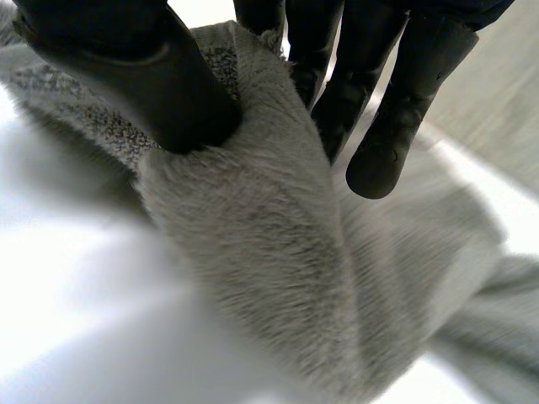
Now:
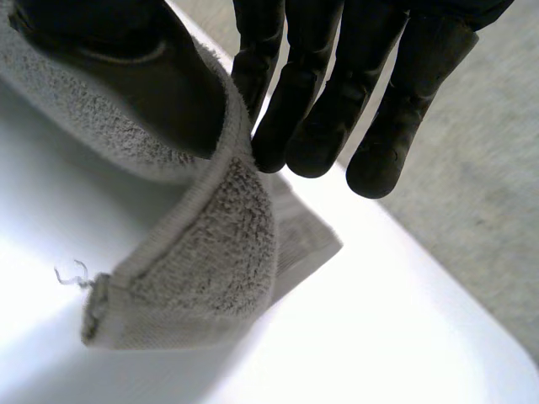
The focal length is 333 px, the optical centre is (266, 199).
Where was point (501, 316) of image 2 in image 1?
out of view
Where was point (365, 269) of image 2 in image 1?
out of view
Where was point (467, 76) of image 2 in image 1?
out of view
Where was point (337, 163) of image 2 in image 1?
[534, 198]
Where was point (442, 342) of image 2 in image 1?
out of view
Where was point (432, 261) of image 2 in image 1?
out of view
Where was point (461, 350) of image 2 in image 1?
out of view
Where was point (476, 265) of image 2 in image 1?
out of view
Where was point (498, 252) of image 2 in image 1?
out of view
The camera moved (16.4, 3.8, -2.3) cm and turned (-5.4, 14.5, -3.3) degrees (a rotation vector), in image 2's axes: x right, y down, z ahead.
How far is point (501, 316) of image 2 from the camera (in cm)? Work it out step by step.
Match in image 1: out of view, so can't triangulate
Estimated depth ≈ 60.2 cm
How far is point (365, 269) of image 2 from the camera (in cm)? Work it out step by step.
Match in image 1: out of view, so can't triangulate
Estimated depth ≈ 45.5 cm
